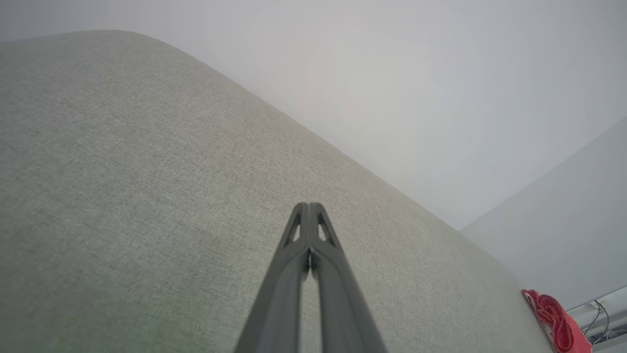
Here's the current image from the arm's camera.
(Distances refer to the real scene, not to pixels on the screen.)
* **line length the spot at pixel (520,134) to the spot at pixel (198,21):** 81.7 centimeters.
* **camera-nearest of the spot at pixel (275,212) and the spot at pixel (393,36):** The spot at pixel (275,212).
* **the spot at pixel (562,149) distance from viewpoint:** 61.4 centimeters.
* **the spot at pixel (275,212) ↔ the spot at pixel (393,36) distance:** 46.3 centimeters.
